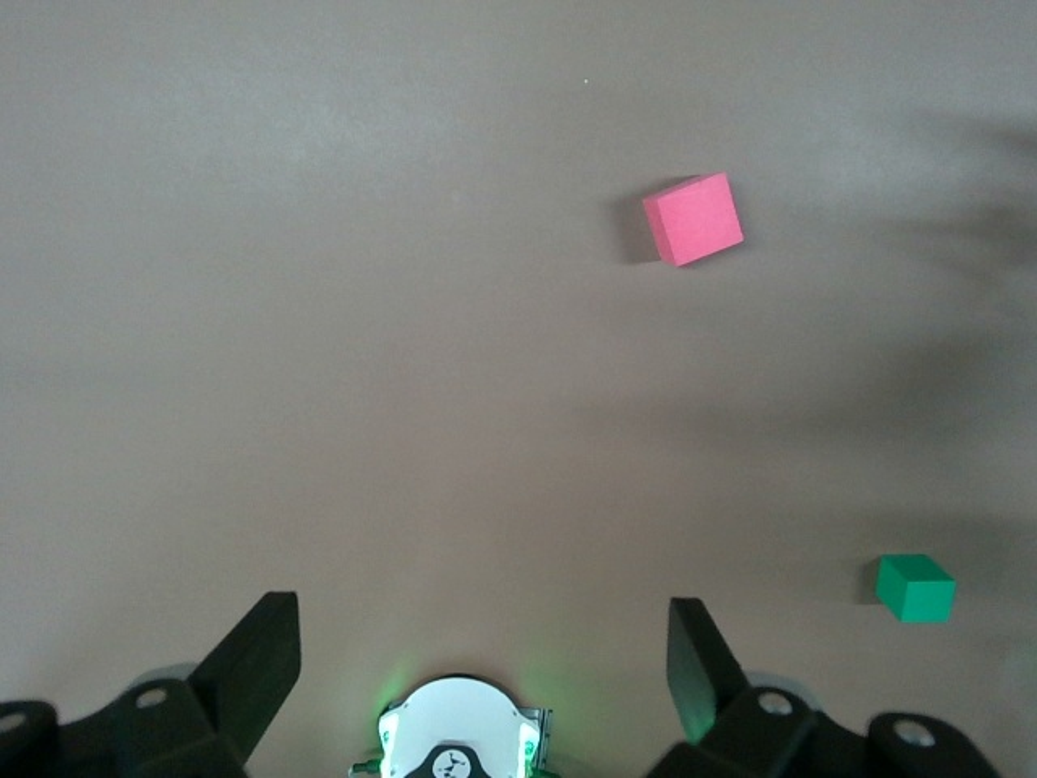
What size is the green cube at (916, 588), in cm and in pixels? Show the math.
True size: about 6.9 cm
Endpoints: (916, 555), (916, 621)
Size in pixels = 621 - 555 = 66 px
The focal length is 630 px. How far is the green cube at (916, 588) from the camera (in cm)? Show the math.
Depth = focal length * true size / size in pixels = 630 * 6.9 / 66 = 65.9 cm
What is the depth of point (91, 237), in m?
0.575
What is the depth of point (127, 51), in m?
0.531
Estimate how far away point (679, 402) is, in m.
0.625
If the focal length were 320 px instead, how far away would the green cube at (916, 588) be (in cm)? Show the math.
Depth = focal length * true size / size in pixels = 320 * 6.9 / 66 = 33.5 cm
